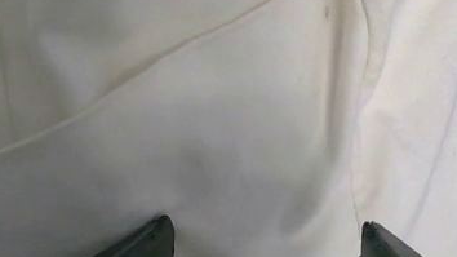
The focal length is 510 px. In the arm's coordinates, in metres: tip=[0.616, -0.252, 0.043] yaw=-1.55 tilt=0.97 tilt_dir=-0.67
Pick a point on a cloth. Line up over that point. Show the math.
Cloth: pixel (234, 45)
Going straight down, the gripper lands at: (231, 220)
Gap right in the picture ≈ 0.000 m
Gap up in the picture ≈ 0.053 m
Picture right, in the arm's axes = (cos(yaw), sin(yaw)) = (cos(-1.55), sin(-1.55)) = (0.021, -1.000)
Picture up, in the arm's axes = (-sin(yaw), cos(yaw)) = (1.000, 0.021)
Move = gap right × picture right + gap up × picture up = 0.000 × (0.021, -1.000) + 0.053 × (1.000, 0.021) = (0.053, 0.001) m
New position = tip + move = (0.616, -0.252) + (0.053, 0.001) = (0.669, -0.251) m
Distance to move = √(0.053² + 0.001²) = 0.053 m
Lined up before moving (within 0.02 m)? 0.053 ≥ 0.02, so no
